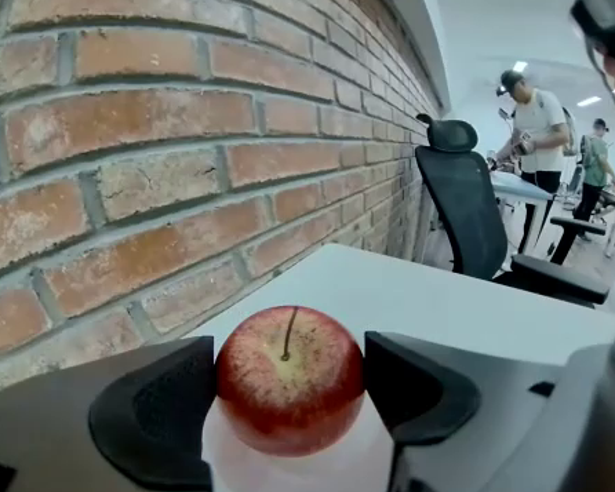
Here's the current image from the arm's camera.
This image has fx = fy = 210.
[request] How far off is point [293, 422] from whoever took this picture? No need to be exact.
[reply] 6 centimeters
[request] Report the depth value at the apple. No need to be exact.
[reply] 7 centimeters
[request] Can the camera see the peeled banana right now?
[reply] No
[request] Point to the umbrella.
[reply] Not visible
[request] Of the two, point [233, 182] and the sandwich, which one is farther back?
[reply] Not in the image
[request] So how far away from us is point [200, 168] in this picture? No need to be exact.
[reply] 17 centimeters
